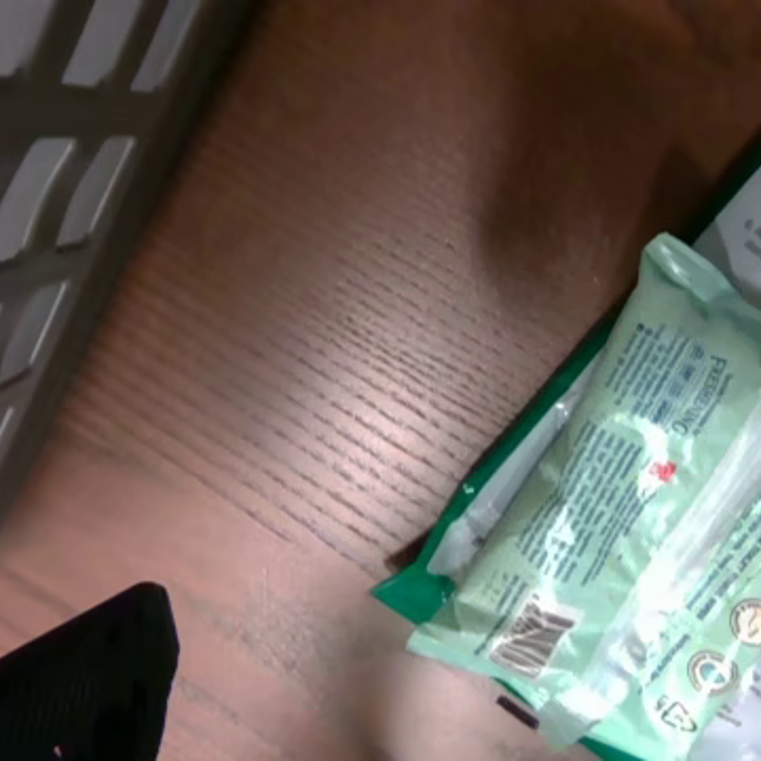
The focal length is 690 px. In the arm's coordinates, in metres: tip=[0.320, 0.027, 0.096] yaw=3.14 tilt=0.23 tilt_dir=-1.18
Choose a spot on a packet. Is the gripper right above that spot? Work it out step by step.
Packet: at (698, 499)
Going straight down, the gripper lands at: (505, 407)
Error right in the image ≈ 0.048 m
Error up in the image ≈ -0.011 m
Image right, in the arm's axes = (cos(yaw), sin(yaw)) = (cos(3.14), sin(3.14)) = (-1.000, 0.002)
Image up, in the arm's axes = (-sin(yaw), cos(yaw)) = (-0.002, -1.000)
Move = error right × image right + error up × image up = 0.048 × (-1.000, 0.002) + (-0.011) × (-0.002, -1.000) = (-0.048, 0.011) m
Target = tip + move = (0.320, 0.027) + (-0.048, 0.011) = (0.272, 0.038) m
Distance to move = √((-0.048)² + 0.011²) = 0.049 m
Lined up (within 0.02 m)? 0.049 ≥ 0.02, so no
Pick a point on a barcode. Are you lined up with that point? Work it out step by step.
Barcode: at (525, 647)
Going straight down, the gripper lands at: (505, 407)
Error right in the image ≈ 0.008 m
Error up in the image ≈ -0.056 m
Image right, in the arm's axes = (cos(yaw), sin(yaw)) = (cos(3.14), sin(3.14)) = (-1.000, 0.002)
Image up, in the arm's axes = (-sin(yaw), cos(yaw)) = (-0.002, -1.000)
Move = error right × image right + error up × image up = 0.008 × (-1.000, 0.002) + (-0.056) × (-0.002, -1.000) = (-0.008, 0.056) m
Target = tip + move = (0.320, 0.027) + (-0.008, 0.056) = (0.312, 0.083) m
Distance to move = √((-0.008)² + 0.056²) = 0.057 m
Lined up (within 0.02 m)? 0.057 ≥ 0.02, so no
